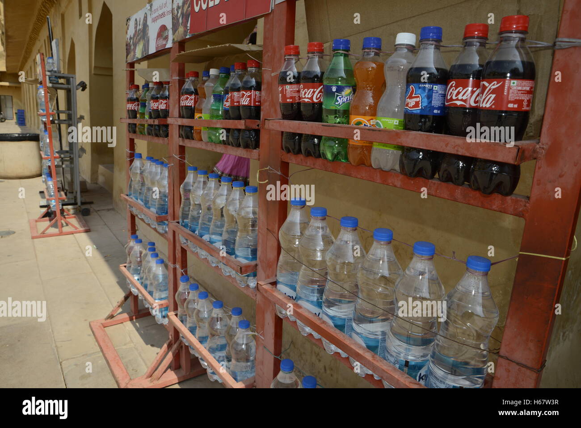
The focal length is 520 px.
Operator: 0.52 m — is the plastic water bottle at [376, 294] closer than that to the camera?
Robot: nope
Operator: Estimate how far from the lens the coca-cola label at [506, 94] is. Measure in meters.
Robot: ~0.638 m
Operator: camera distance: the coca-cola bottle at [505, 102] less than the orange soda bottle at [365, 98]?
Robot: yep
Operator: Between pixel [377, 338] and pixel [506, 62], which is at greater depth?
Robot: pixel [377, 338]
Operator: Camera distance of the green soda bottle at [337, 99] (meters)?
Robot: ~0.857 m
